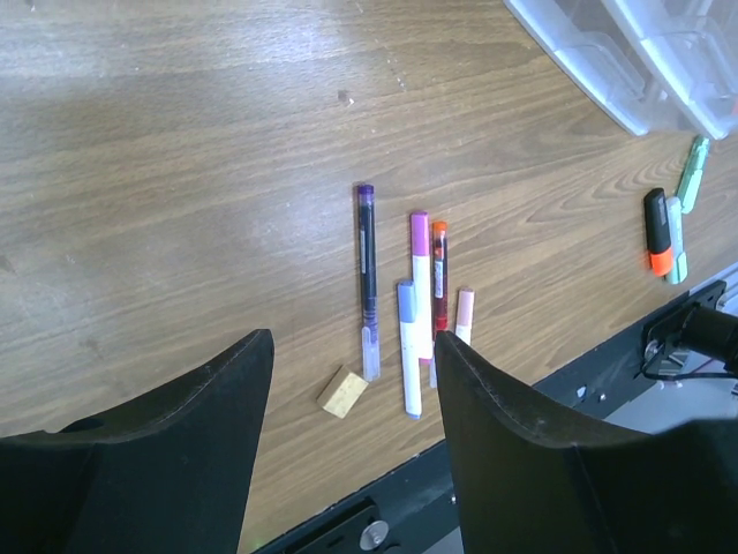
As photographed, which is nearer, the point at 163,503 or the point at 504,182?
the point at 163,503

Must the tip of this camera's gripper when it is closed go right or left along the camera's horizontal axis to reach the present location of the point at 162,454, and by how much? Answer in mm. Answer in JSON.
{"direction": "left", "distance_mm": 27}

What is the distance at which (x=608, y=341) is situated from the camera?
53.1cm

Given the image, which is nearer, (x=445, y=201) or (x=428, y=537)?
(x=445, y=201)

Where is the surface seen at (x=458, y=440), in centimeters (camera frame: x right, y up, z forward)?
(2.1, -3.9, 11.0)

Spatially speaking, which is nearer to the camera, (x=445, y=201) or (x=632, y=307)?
(x=445, y=201)

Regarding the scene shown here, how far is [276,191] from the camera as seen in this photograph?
26.3 centimetres

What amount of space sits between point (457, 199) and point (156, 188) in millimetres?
206

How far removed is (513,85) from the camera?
0.334 meters

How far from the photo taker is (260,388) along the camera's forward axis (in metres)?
0.132

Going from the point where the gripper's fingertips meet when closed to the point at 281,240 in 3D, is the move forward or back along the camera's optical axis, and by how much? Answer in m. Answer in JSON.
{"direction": "forward", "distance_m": 0.125}

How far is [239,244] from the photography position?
261 millimetres

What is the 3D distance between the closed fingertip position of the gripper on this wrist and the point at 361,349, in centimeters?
18.7

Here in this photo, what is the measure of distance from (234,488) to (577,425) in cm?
8.0

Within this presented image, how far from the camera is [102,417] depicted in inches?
3.11

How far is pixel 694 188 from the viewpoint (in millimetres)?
506

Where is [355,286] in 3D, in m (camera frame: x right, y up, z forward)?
(-0.011, -0.003, 0.313)

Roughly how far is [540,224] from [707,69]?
154mm

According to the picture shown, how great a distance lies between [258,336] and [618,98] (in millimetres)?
380

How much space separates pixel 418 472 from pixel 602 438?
384 millimetres

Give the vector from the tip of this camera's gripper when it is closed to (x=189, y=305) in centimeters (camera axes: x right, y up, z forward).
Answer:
(-9.7, 0.6, 10.7)

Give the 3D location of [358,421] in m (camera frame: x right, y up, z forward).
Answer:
(-0.011, -0.109, 0.355)

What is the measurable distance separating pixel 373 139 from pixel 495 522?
0.247 metres

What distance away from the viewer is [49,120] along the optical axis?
0.650 feet

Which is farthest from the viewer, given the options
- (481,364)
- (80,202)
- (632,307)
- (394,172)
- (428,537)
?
(632,307)

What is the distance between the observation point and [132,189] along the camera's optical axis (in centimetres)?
22.3

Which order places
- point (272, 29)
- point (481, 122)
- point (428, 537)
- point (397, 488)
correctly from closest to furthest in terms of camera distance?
1. point (272, 29)
2. point (481, 122)
3. point (397, 488)
4. point (428, 537)
